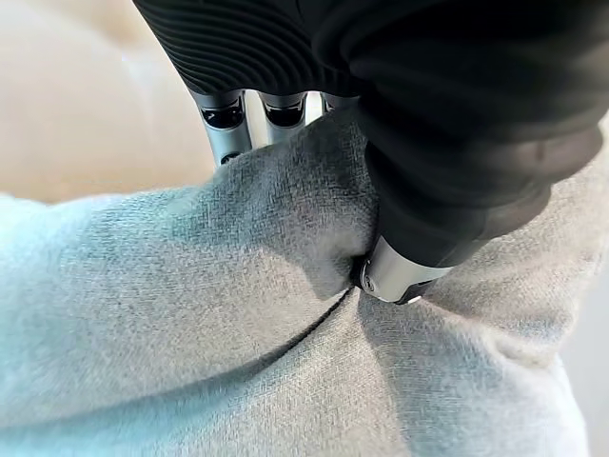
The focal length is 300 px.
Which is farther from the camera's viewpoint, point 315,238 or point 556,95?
point 315,238

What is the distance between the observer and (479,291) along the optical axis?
0.303ft

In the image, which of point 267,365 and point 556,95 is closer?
point 556,95

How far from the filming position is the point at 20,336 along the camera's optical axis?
0.269ft

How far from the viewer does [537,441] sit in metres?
0.09

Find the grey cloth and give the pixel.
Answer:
(191,315)

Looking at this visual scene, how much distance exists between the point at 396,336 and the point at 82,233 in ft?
0.31

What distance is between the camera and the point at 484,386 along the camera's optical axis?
8.9 cm

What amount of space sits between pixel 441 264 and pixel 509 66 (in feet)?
0.14

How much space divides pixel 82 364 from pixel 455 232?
10.1 cm

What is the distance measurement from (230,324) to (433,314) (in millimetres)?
63

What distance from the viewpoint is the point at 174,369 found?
84mm

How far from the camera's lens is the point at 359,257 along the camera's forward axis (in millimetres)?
89

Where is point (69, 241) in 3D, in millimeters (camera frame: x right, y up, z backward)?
(-62, 1, -77)

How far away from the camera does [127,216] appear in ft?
0.24

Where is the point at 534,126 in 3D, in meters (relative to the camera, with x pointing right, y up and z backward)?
(0.034, 0.018, -0.045)

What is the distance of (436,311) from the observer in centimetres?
9.6
